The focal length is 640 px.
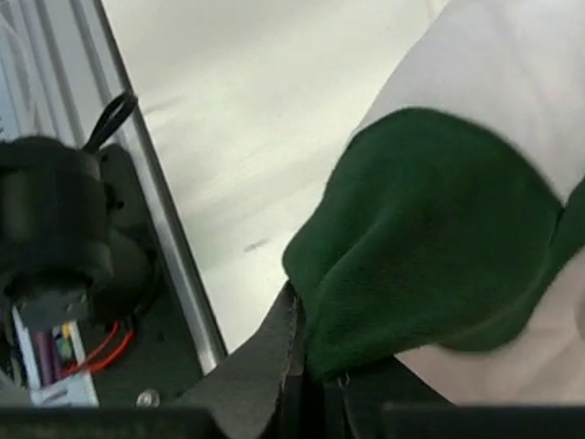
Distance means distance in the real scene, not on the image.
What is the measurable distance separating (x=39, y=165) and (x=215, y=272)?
0.148 m

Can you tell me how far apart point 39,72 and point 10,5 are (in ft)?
0.269

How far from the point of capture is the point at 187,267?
430mm

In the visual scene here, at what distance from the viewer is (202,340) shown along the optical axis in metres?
0.409

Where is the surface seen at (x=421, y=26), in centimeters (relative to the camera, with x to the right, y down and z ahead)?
(9.1, -13.5, 44.1)

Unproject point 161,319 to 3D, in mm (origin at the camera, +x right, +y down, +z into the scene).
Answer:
(-84, 65, 417)

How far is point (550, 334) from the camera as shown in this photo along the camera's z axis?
0.346 meters

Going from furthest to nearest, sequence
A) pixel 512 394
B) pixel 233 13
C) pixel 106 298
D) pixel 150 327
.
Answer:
1. pixel 233 13
2. pixel 150 327
3. pixel 106 298
4. pixel 512 394

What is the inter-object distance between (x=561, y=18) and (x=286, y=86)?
22.1cm

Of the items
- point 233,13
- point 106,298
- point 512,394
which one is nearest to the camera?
point 512,394

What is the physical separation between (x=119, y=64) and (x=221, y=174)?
138mm

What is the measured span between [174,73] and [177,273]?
158 mm

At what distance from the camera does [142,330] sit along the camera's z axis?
1.373 feet

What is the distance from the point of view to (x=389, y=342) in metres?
0.104

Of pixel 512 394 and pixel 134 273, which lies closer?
pixel 512 394

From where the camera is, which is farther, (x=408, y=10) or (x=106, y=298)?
(x=408, y=10)

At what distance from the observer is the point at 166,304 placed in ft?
1.375

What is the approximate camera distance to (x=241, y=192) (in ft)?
1.444

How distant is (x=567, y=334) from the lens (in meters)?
0.346

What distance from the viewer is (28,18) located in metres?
0.542

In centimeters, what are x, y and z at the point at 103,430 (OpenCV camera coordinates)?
(-1.0, 1.1, 3.5)

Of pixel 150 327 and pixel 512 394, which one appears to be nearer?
pixel 512 394

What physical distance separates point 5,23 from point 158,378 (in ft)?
1.115
